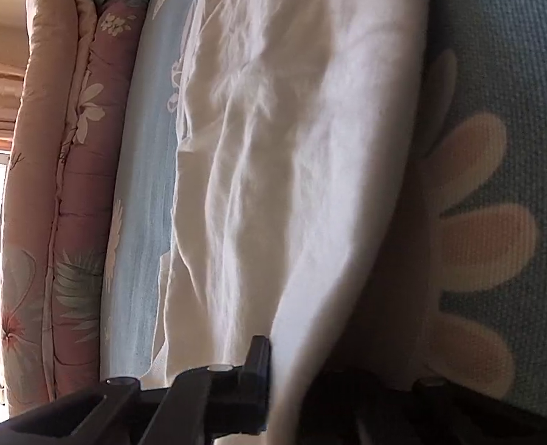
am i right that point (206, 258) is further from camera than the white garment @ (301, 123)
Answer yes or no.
yes
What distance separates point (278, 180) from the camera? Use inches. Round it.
Close to 7 inches.
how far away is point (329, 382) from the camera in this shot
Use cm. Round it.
10 centimetres, roughly.
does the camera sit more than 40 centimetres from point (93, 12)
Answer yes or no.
yes
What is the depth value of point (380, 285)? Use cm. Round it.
Estimated at 12 centimetres.
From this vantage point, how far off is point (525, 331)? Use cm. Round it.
8 centimetres, roughly.
